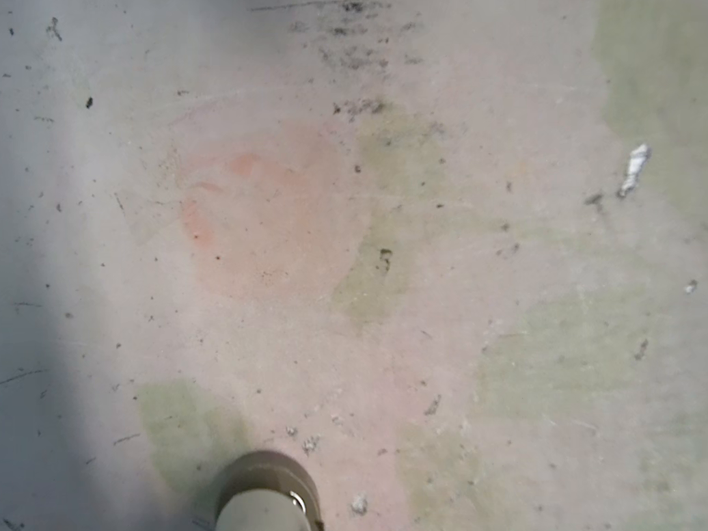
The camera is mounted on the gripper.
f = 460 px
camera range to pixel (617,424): 12.5 centimeters
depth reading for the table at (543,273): 12.3 centimeters
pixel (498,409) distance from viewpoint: 12.3 centimeters
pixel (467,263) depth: 12.1 centimeters
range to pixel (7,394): 11.5 centimeters
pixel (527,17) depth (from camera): 12.0 centimeters
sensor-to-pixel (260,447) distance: 12.0 centimeters
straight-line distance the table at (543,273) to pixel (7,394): 14.8 centimeters
